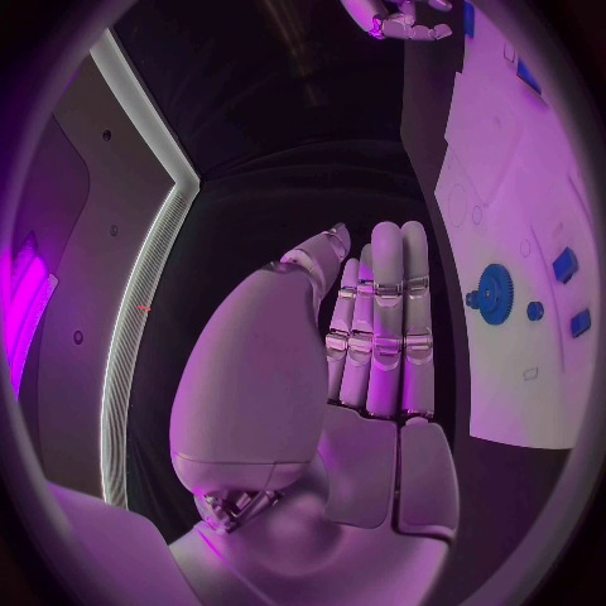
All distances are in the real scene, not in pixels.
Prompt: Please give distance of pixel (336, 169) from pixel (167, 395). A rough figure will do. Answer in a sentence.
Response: As the crow flies, pixel (336, 169) to pixel (167, 395) is 1293mm.

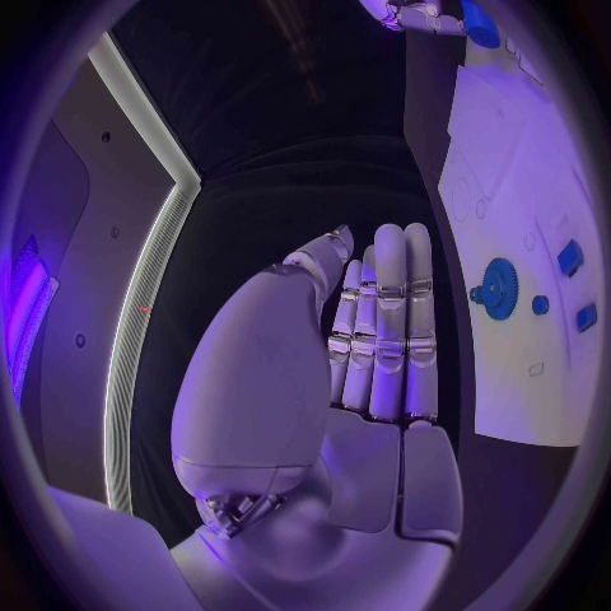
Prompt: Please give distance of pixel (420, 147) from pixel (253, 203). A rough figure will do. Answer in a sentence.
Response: As the crow flies, pixel (420, 147) to pixel (253, 203) is 815mm.

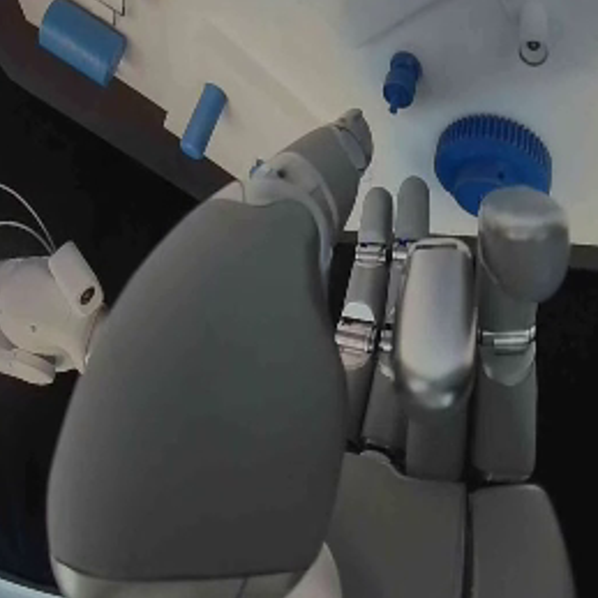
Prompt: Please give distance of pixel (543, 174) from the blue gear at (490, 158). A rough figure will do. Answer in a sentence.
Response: As the crow flies, pixel (543, 174) to the blue gear at (490, 158) is 26mm.

